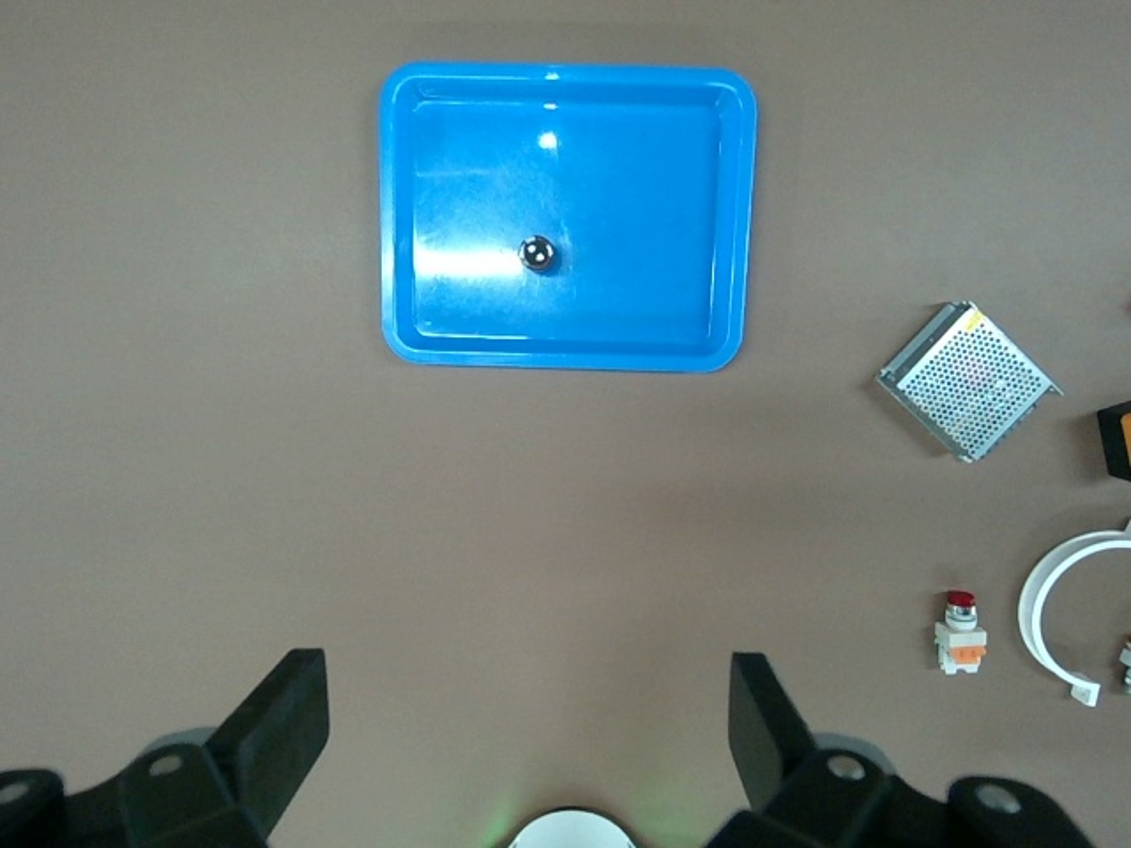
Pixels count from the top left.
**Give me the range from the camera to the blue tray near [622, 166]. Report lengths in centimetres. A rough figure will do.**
63 centimetres

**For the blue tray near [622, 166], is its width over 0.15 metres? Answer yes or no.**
yes

